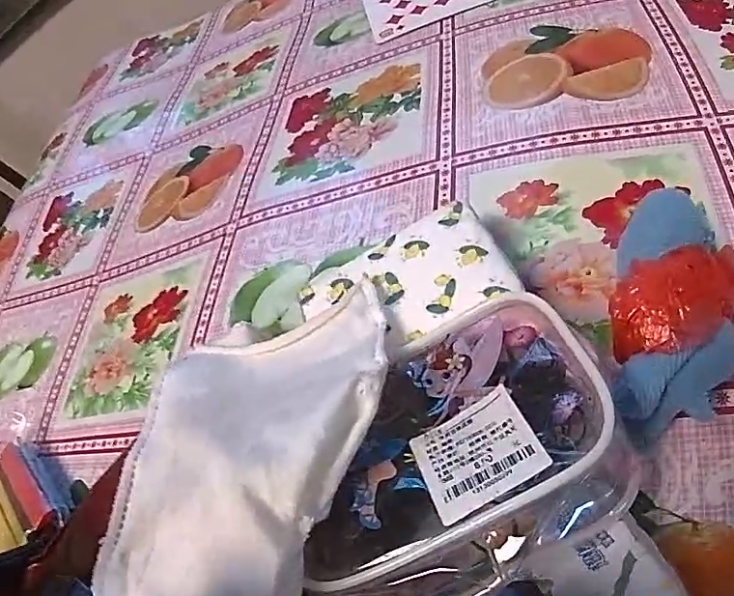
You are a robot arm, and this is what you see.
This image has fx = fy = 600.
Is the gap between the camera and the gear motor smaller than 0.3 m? I can't see the gear motor here.
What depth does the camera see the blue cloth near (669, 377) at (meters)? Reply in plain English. Around 0.146 m.
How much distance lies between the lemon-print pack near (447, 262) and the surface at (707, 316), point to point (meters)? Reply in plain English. About 0.085 m, straight-line.
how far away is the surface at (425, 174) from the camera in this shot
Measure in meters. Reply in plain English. The surface at (425, 174) sits about 0.270 m away.
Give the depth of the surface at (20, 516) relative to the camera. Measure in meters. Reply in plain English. It's roughly 0.246 m from the lens.
